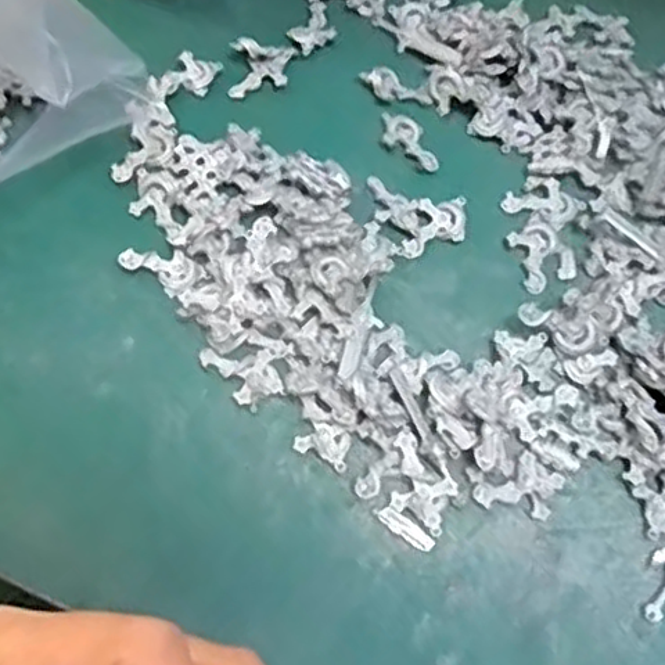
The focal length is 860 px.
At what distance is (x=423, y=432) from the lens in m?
0.460

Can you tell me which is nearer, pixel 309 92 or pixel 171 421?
pixel 171 421

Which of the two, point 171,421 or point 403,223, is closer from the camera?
point 171,421

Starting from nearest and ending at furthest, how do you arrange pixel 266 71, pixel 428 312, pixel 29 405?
1. pixel 29 405
2. pixel 428 312
3. pixel 266 71

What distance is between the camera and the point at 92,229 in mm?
503

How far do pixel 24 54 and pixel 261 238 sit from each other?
0.170m

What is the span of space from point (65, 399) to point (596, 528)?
0.928 ft

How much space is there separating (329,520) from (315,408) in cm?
5.8

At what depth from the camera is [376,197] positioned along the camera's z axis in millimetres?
540

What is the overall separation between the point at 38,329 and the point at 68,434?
67 mm

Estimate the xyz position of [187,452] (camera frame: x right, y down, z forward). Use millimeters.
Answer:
(-76, 62, 449)

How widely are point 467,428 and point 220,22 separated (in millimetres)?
347

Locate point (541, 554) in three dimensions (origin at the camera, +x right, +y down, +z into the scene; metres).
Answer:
(0.102, 0.110, 0.452)

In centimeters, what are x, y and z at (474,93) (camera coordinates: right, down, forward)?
(9.3, -16.0, 57.3)

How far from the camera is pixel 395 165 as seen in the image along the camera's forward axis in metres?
0.557

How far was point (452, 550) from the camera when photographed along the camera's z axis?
1.469ft

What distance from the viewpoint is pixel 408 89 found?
1.912ft

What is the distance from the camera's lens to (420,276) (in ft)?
1.710

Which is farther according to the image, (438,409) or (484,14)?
(484,14)

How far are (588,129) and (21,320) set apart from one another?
37.6 cm

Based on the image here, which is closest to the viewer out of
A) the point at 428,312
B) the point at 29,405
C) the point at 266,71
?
the point at 29,405

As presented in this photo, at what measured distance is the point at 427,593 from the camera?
1.430 ft

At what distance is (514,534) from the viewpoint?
454 millimetres
